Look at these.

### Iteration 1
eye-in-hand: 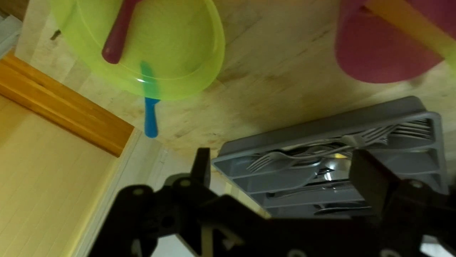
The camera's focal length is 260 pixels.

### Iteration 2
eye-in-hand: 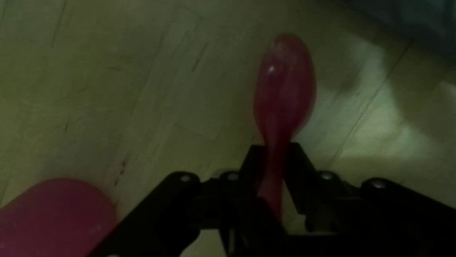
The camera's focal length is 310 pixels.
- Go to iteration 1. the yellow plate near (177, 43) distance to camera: 305 mm
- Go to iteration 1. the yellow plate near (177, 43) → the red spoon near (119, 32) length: 66 mm
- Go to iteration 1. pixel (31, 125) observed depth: 2340 mm
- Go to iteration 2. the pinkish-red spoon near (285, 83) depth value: 147 mm
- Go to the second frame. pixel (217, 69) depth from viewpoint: 158 mm
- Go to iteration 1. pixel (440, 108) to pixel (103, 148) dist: 2793 mm
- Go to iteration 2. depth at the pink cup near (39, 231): 120 mm
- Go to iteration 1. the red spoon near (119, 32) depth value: 297 mm
